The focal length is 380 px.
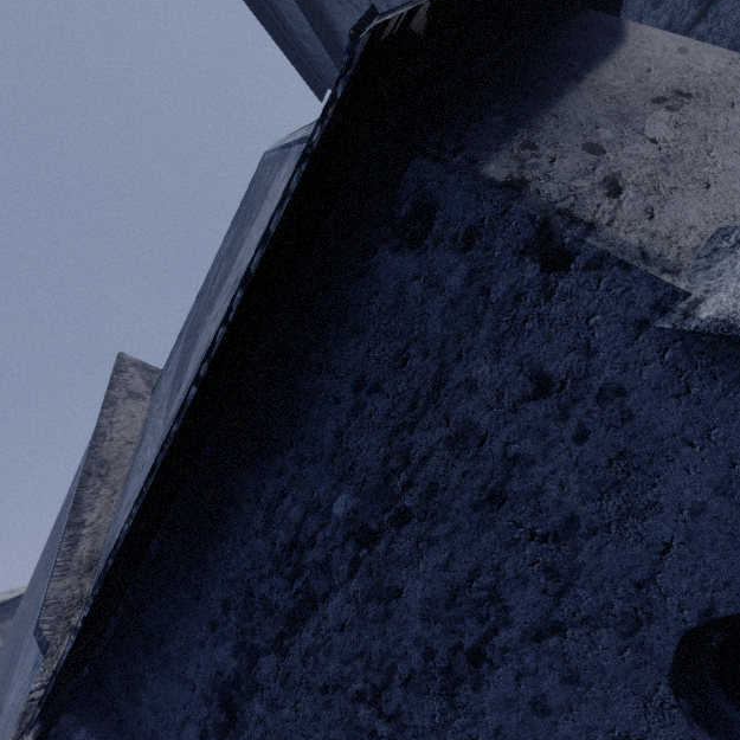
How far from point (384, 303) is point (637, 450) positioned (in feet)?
5.70

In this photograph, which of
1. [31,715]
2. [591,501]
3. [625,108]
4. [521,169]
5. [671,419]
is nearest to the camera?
[671,419]

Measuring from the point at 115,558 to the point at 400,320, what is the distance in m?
2.90

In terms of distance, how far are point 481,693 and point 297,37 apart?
1284 centimetres

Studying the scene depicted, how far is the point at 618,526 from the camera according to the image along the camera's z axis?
2.13m

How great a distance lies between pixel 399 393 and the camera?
103 inches

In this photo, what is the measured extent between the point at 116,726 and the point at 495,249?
568cm

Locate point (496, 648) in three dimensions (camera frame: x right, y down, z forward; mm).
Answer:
(803, 1763, 2402)

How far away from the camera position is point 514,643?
236 centimetres

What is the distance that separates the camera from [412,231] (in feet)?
8.39

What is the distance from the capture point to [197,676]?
11.3ft

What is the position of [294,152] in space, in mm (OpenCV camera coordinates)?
(-842, -2421, 4208)

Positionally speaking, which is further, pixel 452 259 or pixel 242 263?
pixel 242 263

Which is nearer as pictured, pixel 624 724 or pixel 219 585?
pixel 624 724

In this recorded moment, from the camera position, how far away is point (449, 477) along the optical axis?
250 cm

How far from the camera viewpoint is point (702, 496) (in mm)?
1981

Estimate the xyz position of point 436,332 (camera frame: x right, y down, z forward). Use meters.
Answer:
(0.44, -0.25, 2.51)

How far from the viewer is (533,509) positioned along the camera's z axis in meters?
2.30

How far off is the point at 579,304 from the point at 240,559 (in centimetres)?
320

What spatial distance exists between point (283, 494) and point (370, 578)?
0.91 m

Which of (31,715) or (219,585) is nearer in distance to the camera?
(219,585)

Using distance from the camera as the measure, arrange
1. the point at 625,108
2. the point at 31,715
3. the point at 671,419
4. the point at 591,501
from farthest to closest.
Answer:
the point at 31,715
the point at 625,108
the point at 591,501
the point at 671,419

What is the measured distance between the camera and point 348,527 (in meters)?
2.80
